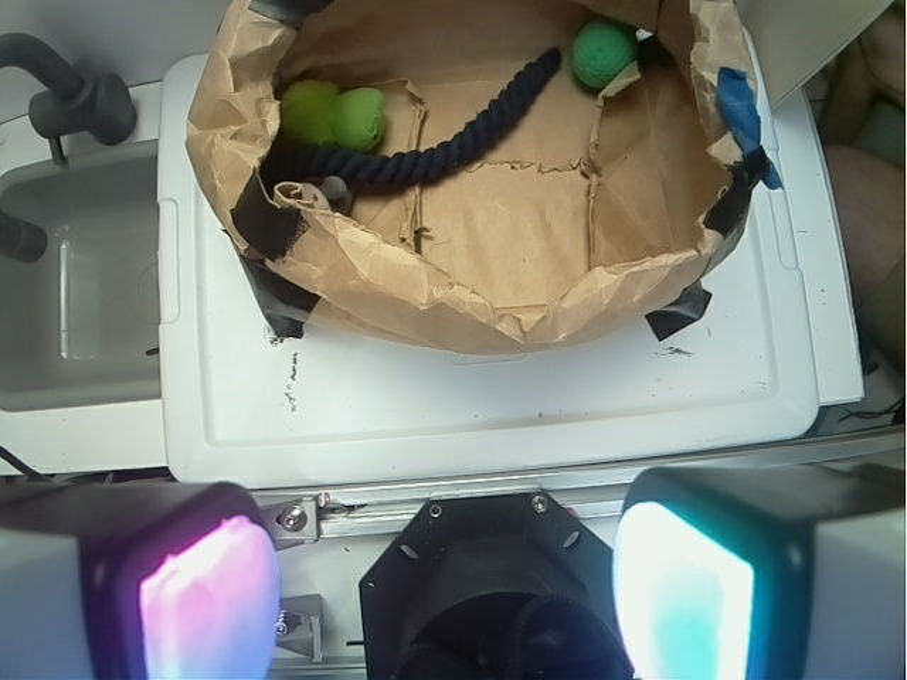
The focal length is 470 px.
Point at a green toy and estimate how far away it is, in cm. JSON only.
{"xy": [605, 43], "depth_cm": 26.6}
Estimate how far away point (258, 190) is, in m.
0.183
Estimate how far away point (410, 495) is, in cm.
28.0
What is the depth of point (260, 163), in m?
0.193
